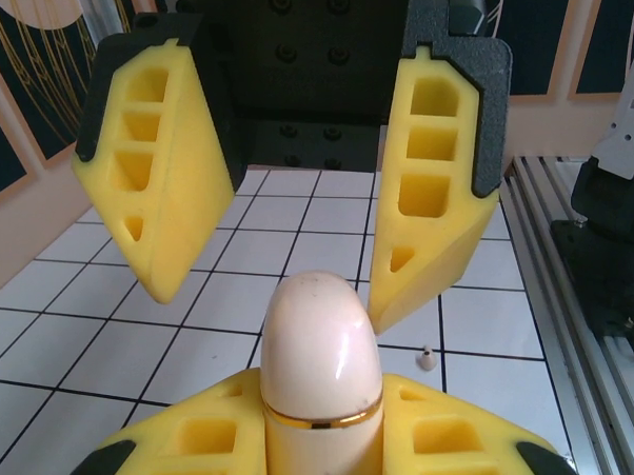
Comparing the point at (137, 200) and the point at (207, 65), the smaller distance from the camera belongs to the point at (137, 200).
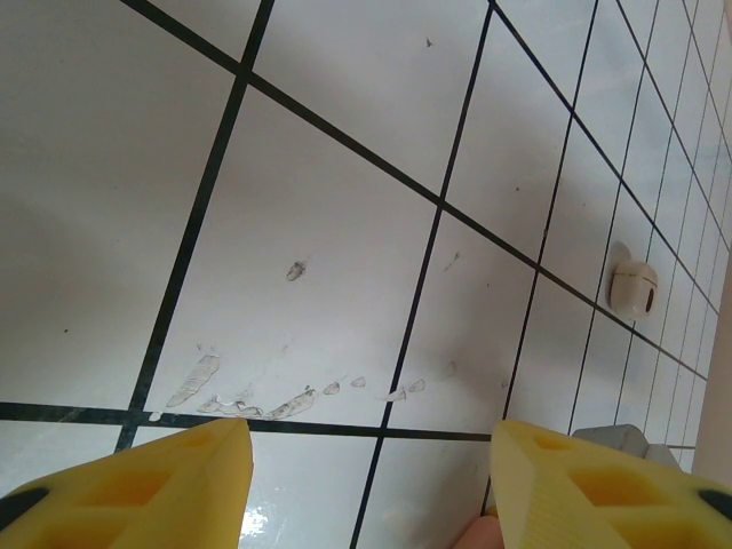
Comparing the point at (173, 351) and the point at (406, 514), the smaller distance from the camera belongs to the point at (173, 351).
